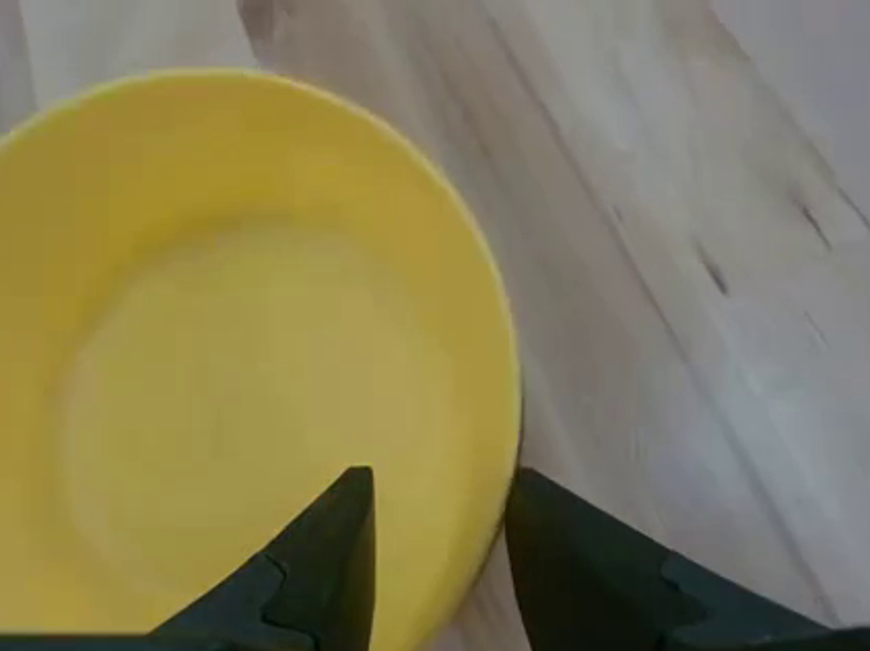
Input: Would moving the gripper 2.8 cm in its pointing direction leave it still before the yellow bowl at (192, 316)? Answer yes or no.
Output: Yes
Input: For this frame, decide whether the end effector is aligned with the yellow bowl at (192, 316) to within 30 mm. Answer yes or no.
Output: No
